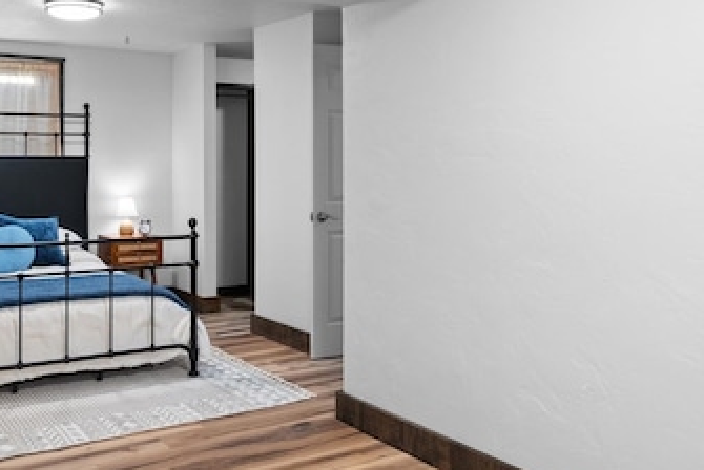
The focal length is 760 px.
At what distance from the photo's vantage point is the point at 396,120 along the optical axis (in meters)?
3.60

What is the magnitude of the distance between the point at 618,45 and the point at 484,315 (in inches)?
46.1

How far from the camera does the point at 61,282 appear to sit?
184 inches

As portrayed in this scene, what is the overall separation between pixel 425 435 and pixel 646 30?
1923 mm

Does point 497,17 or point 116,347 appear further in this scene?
point 116,347

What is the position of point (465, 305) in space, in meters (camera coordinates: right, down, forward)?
(0.46, 0.29, 3.33)

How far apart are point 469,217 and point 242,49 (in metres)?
4.24

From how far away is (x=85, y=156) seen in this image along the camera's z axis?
6515 millimetres

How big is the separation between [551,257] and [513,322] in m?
0.32

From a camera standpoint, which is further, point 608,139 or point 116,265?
point 116,265

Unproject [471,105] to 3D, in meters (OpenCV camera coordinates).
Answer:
(0.48, -0.54, 3.22)

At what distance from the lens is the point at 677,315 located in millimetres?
2618

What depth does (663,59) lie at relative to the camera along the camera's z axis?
2.59 metres

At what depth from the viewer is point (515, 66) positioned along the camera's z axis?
9.96 ft

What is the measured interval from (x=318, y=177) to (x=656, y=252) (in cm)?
297

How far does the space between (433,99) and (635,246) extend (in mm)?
1086

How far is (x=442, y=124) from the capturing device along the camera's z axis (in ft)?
11.0

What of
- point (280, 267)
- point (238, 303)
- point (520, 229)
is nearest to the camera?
point (520, 229)

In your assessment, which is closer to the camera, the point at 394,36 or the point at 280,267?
the point at 394,36

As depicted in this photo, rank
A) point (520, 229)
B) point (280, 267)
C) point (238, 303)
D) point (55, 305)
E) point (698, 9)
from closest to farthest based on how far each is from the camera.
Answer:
1. point (698, 9)
2. point (520, 229)
3. point (55, 305)
4. point (280, 267)
5. point (238, 303)

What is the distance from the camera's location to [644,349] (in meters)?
2.72

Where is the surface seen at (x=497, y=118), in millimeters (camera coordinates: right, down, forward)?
(564, -470, 3124)

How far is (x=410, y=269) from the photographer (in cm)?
358
